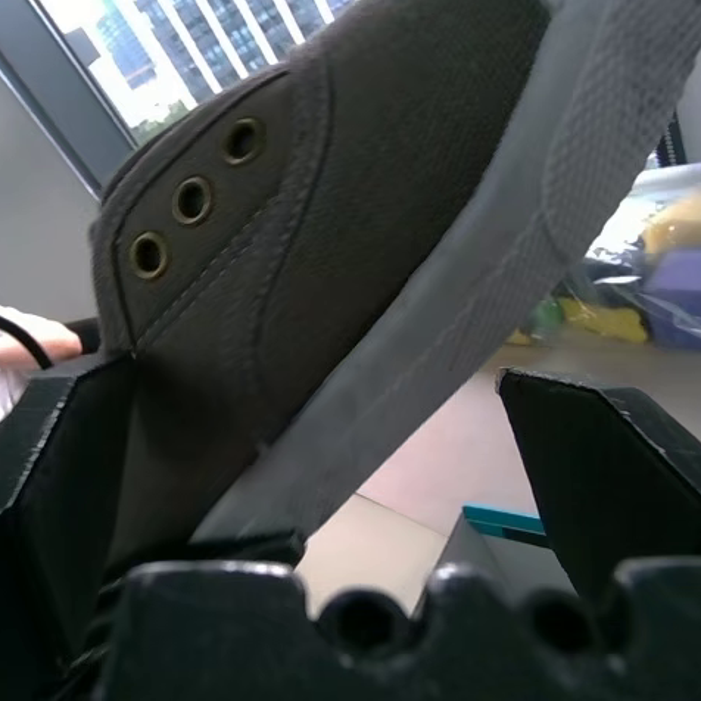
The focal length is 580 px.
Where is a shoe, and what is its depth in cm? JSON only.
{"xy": [324, 248], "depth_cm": 8.9}
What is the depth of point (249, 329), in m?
0.093
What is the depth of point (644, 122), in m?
0.088
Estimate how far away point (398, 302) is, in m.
0.090
